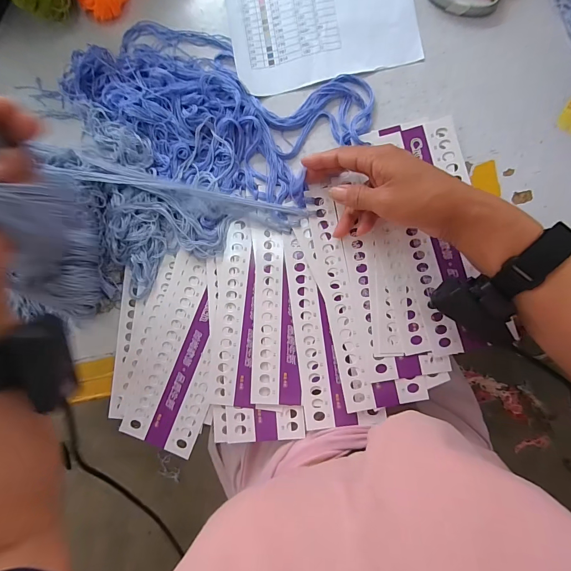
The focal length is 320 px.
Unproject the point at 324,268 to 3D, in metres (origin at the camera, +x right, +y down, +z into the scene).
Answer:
(0.043, -0.018, 0.353)

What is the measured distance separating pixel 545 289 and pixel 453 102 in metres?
0.225

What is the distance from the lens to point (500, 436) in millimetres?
941

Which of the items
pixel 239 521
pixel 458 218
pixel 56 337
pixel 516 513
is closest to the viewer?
pixel 516 513

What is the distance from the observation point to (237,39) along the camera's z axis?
0.381 metres

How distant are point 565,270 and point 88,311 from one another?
45.5 cm

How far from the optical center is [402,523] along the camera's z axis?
0.173 metres

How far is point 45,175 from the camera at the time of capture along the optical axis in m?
0.346

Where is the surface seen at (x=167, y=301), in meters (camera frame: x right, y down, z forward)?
(-0.136, 0.019, 0.371)

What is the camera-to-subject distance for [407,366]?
0.337 m

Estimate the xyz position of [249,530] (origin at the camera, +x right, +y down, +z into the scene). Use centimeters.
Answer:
(-2.2, 14.8, 19.5)

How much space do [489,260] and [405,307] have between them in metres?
0.095

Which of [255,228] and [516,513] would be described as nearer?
[516,513]

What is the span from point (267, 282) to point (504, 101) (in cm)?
31.8

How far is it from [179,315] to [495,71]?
1.424ft

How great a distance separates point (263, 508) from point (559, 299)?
0.261 meters

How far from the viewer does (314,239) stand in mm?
356

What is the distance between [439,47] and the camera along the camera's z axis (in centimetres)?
35.2

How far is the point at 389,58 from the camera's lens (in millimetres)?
360

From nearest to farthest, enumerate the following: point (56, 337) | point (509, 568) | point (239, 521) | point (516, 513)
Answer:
point (509, 568) → point (516, 513) → point (239, 521) → point (56, 337)

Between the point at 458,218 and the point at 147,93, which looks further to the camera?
the point at 147,93

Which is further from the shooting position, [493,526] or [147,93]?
[147,93]

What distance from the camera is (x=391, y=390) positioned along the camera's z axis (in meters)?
0.338
